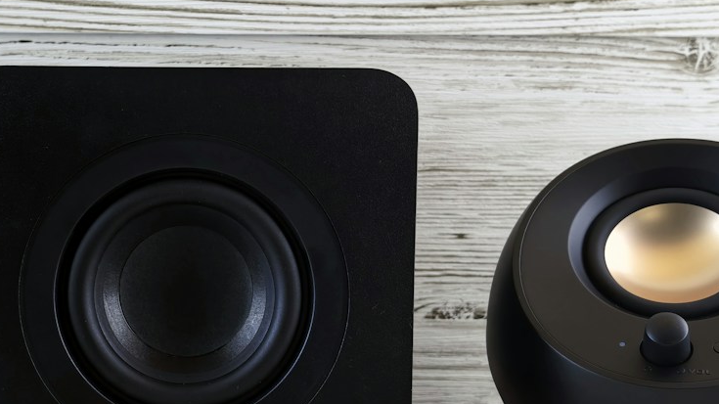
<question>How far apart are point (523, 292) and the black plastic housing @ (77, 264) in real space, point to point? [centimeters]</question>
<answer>14.7</answer>
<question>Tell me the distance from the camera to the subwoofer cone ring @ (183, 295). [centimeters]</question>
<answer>49.0</answer>
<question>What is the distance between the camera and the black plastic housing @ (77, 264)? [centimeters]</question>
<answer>49.0</answer>
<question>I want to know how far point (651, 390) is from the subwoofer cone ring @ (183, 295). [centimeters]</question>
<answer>14.9</answer>
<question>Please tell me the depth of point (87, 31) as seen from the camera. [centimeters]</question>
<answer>63.7</answer>
